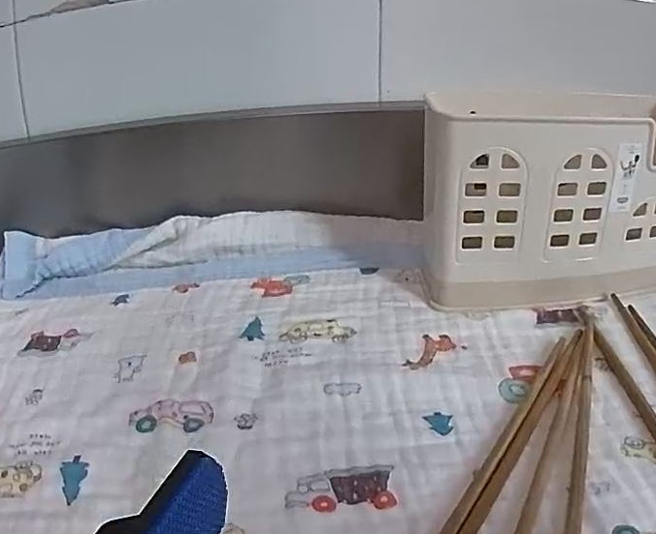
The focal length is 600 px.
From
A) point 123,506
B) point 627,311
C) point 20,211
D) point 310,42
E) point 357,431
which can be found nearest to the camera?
point 123,506

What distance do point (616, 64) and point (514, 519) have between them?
42.3cm

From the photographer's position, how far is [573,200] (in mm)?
369

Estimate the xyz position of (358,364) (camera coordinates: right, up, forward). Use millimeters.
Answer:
(18, -59, 362)

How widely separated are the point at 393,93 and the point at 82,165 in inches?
11.06

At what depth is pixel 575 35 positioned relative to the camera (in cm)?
46.9

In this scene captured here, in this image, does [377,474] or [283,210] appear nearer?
[377,474]

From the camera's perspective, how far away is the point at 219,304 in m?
0.436

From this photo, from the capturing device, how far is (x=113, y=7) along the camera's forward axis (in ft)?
1.489

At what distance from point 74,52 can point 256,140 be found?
0.619ft

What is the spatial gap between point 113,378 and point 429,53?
1.163ft

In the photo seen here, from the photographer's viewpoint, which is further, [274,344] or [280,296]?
[280,296]

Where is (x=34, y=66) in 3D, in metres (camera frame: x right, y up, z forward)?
(-0.275, 0.177, 0.473)

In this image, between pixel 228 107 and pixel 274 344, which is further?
pixel 228 107

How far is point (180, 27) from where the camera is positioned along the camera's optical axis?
466mm

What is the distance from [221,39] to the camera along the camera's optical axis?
0.472 meters

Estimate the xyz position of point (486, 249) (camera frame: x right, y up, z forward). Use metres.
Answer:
(0.106, 0.012, 0.390)

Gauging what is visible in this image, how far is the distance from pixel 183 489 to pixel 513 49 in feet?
1.570

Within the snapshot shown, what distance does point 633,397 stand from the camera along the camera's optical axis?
1.006 ft

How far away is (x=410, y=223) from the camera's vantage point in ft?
1.677

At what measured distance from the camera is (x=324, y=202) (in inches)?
20.14

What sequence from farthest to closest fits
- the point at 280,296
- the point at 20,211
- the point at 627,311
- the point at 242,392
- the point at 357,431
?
the point at 20,211, the point at 280,296, the point at 627,311, the point at 242,392, the point at 357,431

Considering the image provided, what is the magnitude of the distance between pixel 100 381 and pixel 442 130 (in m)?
0.269
